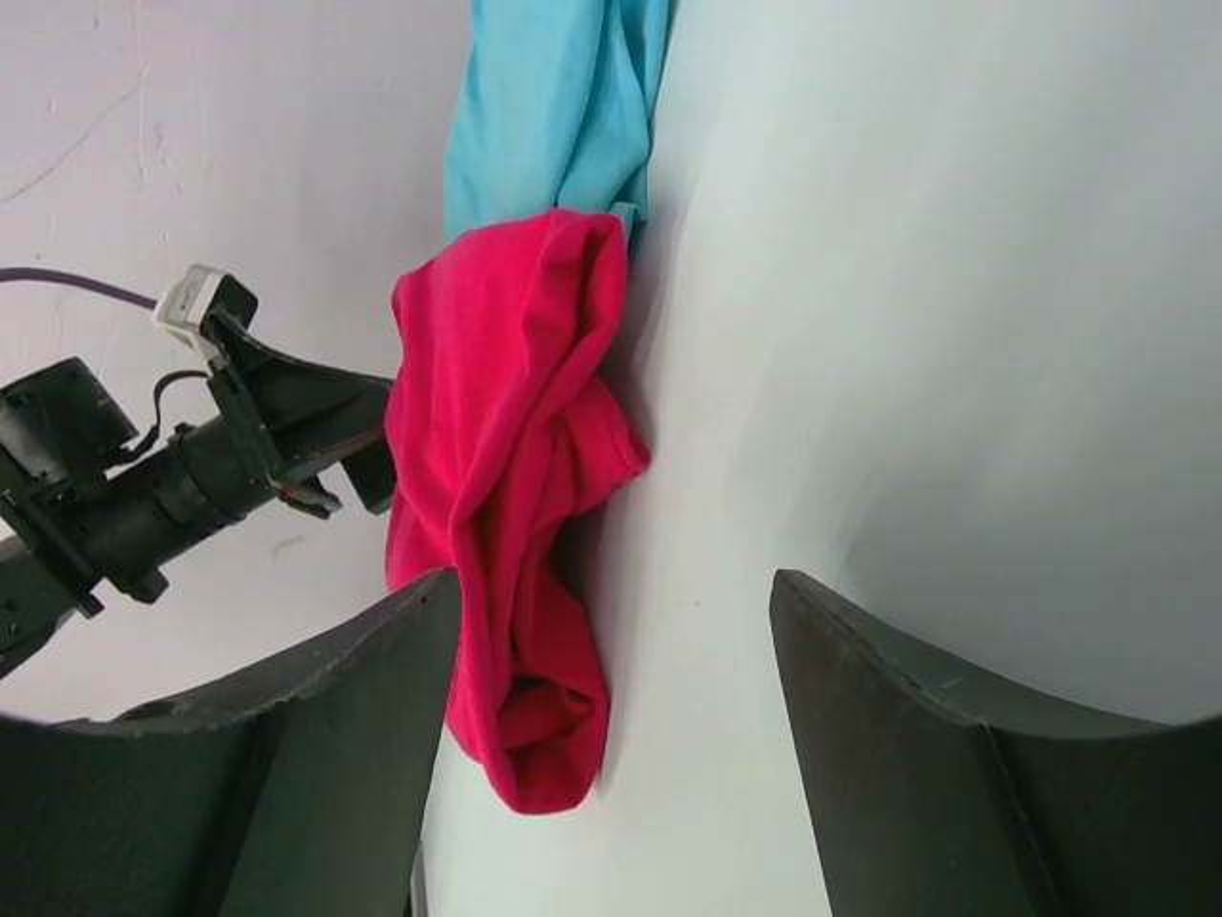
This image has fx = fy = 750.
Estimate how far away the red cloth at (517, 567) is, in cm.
25.0
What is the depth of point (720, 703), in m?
0.189
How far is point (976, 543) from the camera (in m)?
0.121
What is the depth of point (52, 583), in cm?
38.1
